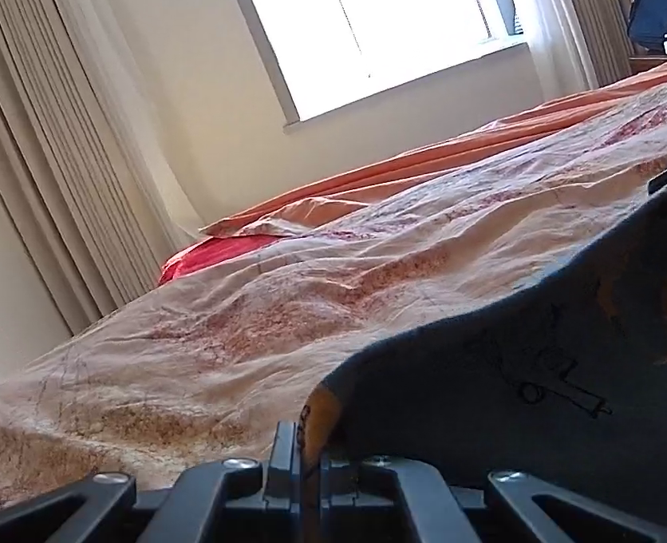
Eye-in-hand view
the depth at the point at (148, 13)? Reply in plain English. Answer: From the lens, the point at (148, 13) is about 240 cm away.
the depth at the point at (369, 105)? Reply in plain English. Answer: From the lens, the point at (369, 105) is about 264 cm away.
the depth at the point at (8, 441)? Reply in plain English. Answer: From the lens, the point at (8, 441) is about 42 cm away.
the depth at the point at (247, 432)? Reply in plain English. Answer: From the lens, the point at (247, 432) is about 39 cm away.
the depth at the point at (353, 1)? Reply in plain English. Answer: From the lens, the point at (353, 1) is about 315 cm away.
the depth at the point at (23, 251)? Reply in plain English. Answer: From the lens, the point at (23, 251) is about 242 cm away.
